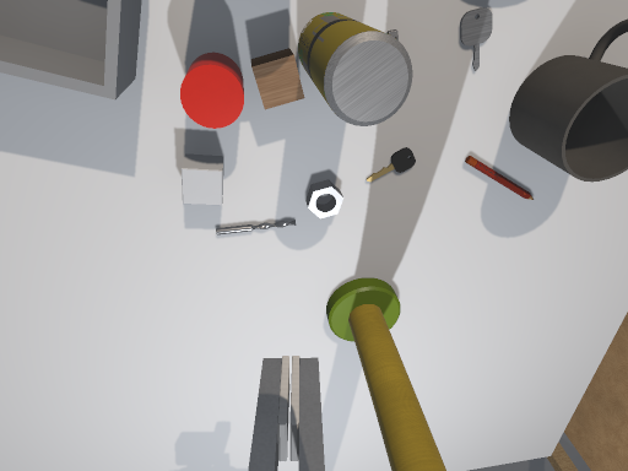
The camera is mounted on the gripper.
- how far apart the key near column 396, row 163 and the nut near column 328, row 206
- 8.1 centimeters
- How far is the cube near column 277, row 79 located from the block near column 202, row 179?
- 10.6 centimeters
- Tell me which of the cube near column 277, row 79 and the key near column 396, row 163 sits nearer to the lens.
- the cube
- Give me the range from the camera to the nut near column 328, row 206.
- 42.4 centimeters
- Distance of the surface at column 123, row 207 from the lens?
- 39.9 centimeters
